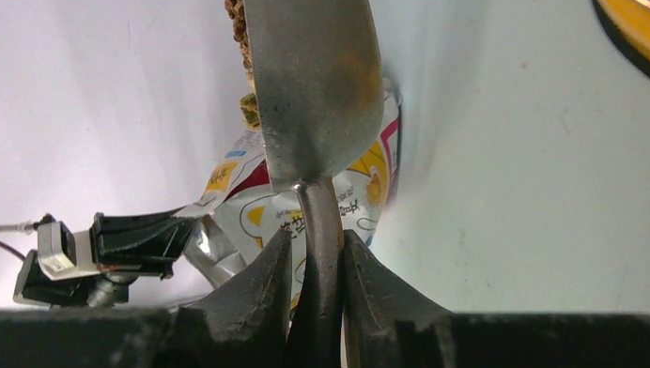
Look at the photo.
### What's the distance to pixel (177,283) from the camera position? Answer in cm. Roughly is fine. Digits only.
103

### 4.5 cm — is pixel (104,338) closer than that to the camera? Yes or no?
yes

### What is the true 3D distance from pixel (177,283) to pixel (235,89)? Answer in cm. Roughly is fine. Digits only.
53

